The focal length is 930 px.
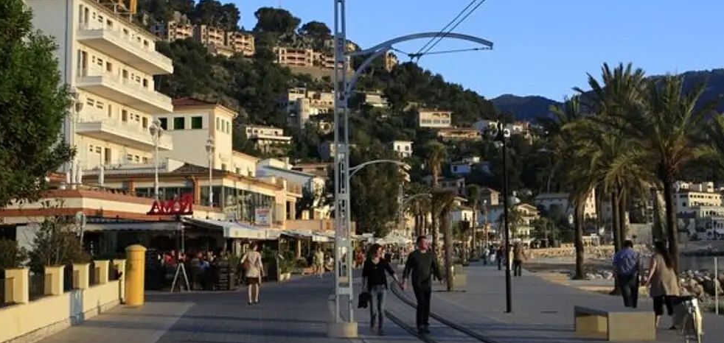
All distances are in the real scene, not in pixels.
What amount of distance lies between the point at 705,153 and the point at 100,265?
17709 mm

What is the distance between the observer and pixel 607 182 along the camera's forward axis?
125 ft

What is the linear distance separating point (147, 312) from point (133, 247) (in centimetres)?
257

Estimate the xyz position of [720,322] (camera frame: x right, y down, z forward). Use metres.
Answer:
(7.50, 3.17, 19.36)

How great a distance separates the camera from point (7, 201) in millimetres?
17743

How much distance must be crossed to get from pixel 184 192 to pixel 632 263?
40.4m

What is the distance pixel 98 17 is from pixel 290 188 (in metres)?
21.8

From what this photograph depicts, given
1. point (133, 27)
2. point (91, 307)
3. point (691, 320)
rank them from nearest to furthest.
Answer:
point (691, 320), point (91, 307), point (133, 27)

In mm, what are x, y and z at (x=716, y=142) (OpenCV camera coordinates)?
(10551, -865, 27457)

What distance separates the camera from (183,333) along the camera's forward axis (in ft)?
58.3

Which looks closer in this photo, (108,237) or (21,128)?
(21,128)

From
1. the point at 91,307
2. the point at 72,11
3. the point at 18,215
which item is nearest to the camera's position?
the point at 91,307

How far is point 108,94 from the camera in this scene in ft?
196

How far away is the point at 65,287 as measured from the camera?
1937cm

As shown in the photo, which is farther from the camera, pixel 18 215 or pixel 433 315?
pixel 18 215

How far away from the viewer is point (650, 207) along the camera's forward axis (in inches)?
2640

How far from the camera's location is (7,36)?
17.3m

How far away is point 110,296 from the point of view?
24101 mm

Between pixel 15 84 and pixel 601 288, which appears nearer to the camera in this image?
pixel 15 84

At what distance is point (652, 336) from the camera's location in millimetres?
15563

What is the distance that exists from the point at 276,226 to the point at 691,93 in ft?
123

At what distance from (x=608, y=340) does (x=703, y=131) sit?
594 inches

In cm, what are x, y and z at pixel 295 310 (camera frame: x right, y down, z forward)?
(-172, 357, 2386)
